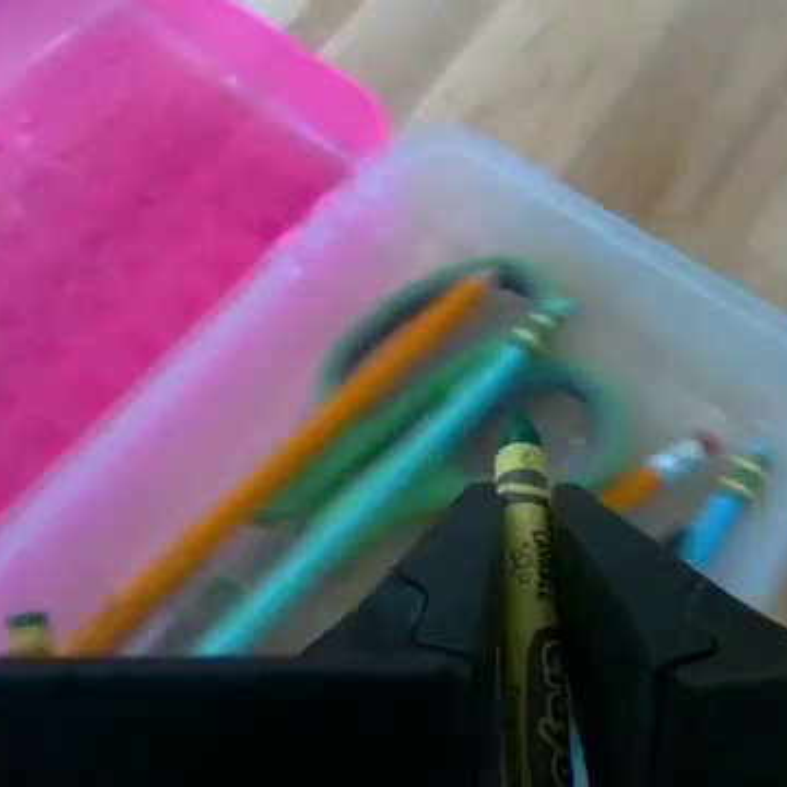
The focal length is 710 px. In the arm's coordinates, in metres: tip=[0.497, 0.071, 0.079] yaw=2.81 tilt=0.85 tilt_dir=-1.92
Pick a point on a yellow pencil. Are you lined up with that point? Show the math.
Yellow pencil: at (519, 558)
Spot straight below the gripper: (508, 619)
Gap right in the picture ≈ -0.004 m
Gap up in the picture ≈ -0.010 m (measured in the arm's xy plane; from this camera angle, the point appears above the landing spot)
Picture right, in the arm's axes = (cos(yaw), sin(yaw)) = (cos(2.81), sin(2.81)) = (-0.946, 0.326)
Picture up, in the arm's axes = (-sin(yaw), cos(yaw)) = (-0.326, -0.946)
Move = gap right · picture right + gap up · picture up = -0.004 · (-0.946, 0.326) + (-0.010) · (-0.326, -0.946) = (0.007, 0.008) m
Target = tip + move = (0.497, 0.071) + (0.007, 0.008) = (0.504, 0.079) m
Length of the move = √(0.007² + 0.008²) = 0.011 m
Lined up (within 0.02 m)? 0.011 < 0.02, so yes
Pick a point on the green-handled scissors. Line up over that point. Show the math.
Green-handled scissors: at (420, 370)
Spot straight below the gripper: (508, 619)
Gap right in the picture ≈ -0.022 m
Gap up in the picture ≈ 0.065 m
Picture right, in the arm's axes = (cos(yaw), sin(yaw)) = (cos(2.81), sin(2.81)) = (-0.946, 0.326)
Picture up, in the arm's axes = (-sin(yaw), cos(yaw)) = (-0.326, -0.946)
Move = gap right · picture right + gap up · picture up = -0.022 · (-0.946, 0.326) + 0.065 · (-0.326, -0.946) = (0.000, -0.069) m
Target = tip + move = (0.497, 0.071) + (0.000, -0.069) = (0.497, 0.002) m
Length of the move = √(0.000² + (-0.069)²) = 0.069 m
Lined up before moving (within 0.02 m)? 0.069 ≥ 0.02, so no
